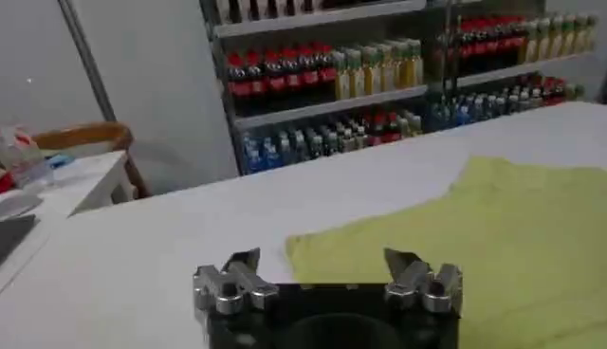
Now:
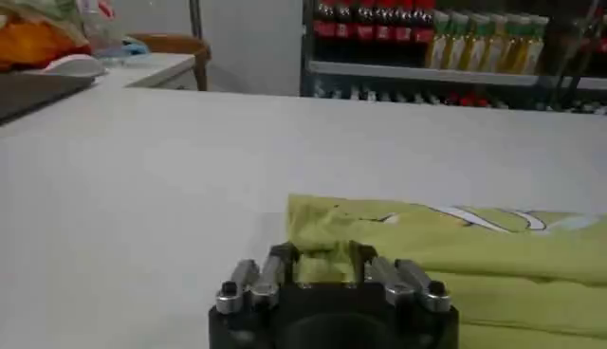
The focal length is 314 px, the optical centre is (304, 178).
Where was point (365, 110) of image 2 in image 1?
[314, 177]
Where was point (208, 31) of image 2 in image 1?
[119, 109]
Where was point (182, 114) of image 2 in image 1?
[153, 232]
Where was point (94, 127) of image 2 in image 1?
[71, 276]
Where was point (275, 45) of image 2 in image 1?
[192, 107]
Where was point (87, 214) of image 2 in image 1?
out of view
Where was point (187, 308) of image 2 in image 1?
out of view
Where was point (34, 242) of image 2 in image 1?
out of view
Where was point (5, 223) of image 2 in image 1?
out of view
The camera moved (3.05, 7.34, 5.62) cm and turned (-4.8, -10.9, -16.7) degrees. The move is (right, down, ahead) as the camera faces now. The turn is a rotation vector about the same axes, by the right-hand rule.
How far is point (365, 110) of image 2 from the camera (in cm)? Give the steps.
In image 1: (314, 177)
Lens distortion: small
With the camera's turn undone = (314, 177) rotated by (4.8, 10.9, 16.7) degrees = (378, 162)
Parallax in y = 162 - 110 = 52 px
Pixels from centre = 162 - 178 = -16 px
Depth = (focal length * move down - pixels from centre * move ahead) / parallax = (314 * 7.34 - (-16) * 5.62) / 52 = (2304.76 - (-89.92)) / 52 = 2394.68 / 52 = 46.1 cm
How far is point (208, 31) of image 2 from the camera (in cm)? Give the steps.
In image 1: (119, 109)
Lens distortion: small
With the camera's turn undone = (119, 109) rotated by (4.8, 10.9, 16.7) degrees = (216, 48)
Parallax in y = 48 - 31 = 17 px
Pixels from centre = 48 - 178 = -130 px
Depth = (focal length * move down - pixels from centre * move ahead) / parallax = (314 * 7.34 - (-130) * 5.62) / 17 = (2304.76 - (-730.6)) / 17 = 3035.36 / 17 = 178.6 cm
